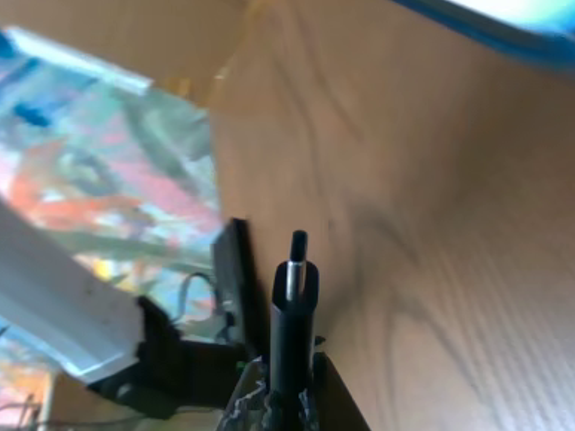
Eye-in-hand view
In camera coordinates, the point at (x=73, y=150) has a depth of 91.9 cm.
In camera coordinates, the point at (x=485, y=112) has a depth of 33.9 cm.
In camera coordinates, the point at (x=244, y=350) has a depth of 47.1 cm.
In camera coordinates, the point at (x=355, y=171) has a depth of 44.8 cm.
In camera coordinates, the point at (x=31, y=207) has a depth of 99.4 cm.
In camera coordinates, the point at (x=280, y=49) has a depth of 65.6 cm.
